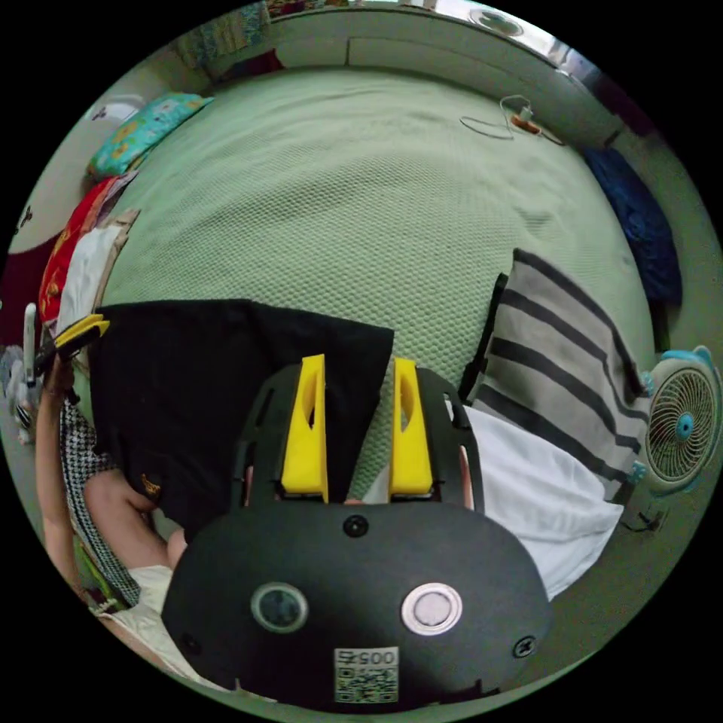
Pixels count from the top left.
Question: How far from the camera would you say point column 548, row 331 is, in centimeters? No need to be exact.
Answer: That's 11 centimeters.

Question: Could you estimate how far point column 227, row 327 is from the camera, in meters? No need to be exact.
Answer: 0.19 meters.

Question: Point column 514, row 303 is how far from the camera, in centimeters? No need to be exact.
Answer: Point column 514, row 303 sits about 12 centimeters away.

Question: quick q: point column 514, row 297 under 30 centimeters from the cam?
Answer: Yes.

